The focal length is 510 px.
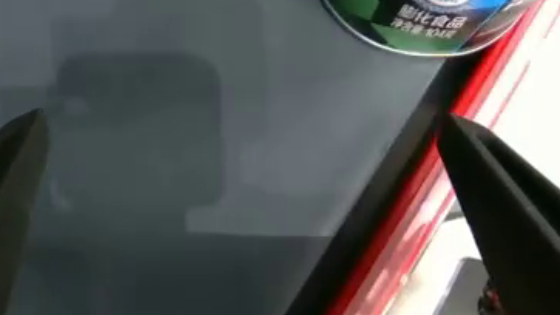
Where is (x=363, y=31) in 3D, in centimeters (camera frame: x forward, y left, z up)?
(15.1, -2.3, 3.6)

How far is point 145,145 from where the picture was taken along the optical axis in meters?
0.141

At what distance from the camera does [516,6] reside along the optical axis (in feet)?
0.437

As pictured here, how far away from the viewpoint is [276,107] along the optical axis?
0.479 ft

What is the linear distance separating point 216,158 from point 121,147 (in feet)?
0.091

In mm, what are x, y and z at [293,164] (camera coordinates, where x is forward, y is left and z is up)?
(142, -3, -2)

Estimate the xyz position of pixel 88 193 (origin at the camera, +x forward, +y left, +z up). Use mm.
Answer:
(136, 54, -10)

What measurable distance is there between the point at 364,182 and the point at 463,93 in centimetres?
4.2

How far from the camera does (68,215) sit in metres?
0.135

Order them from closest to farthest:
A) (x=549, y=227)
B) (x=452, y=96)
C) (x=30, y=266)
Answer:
(x=549, y=227) < (x=30, y=266) < (x=452, y=96)

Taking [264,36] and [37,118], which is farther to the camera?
[264,36]

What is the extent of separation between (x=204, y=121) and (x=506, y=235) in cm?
8.0

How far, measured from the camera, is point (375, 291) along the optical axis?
0.142m

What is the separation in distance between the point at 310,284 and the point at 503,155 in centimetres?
5.6

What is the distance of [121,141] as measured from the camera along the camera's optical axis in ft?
0.462

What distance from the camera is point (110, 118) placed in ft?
0.468

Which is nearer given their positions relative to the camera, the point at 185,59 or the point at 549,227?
the point at 549,227

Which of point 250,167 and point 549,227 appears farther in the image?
point 250,167

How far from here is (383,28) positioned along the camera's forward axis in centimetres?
14.5

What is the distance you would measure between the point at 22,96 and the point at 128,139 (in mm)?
36

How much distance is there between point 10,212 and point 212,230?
56 mm

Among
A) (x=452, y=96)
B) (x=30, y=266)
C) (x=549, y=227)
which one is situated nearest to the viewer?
(x=549, y=227)

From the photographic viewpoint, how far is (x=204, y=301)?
0.132 meters
